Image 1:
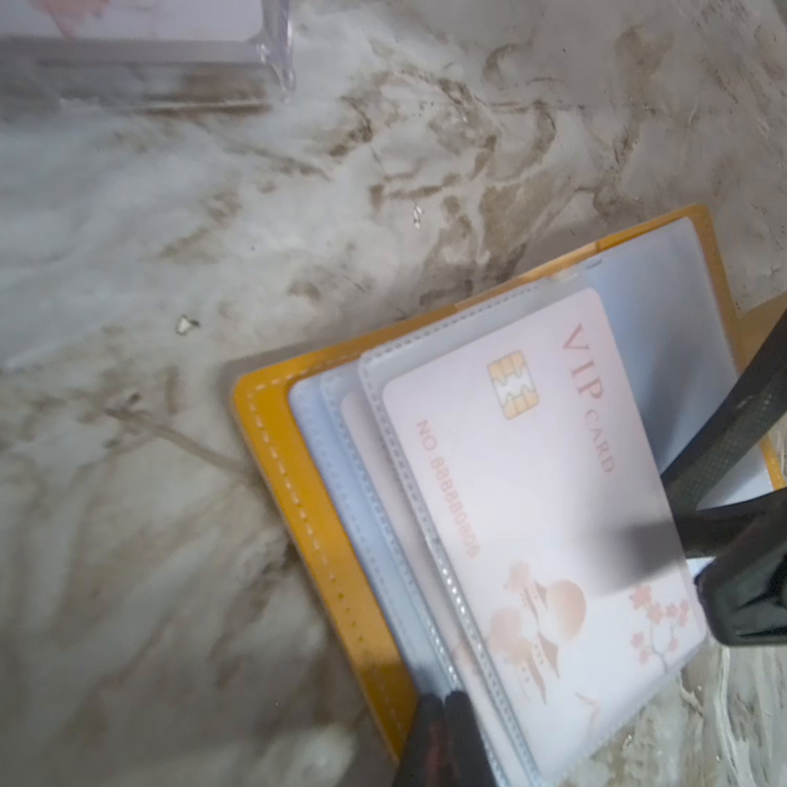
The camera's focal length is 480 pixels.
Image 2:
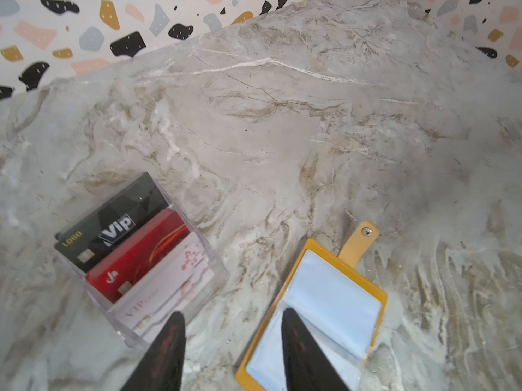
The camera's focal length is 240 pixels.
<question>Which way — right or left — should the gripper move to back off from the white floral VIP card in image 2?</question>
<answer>Right.</answer>
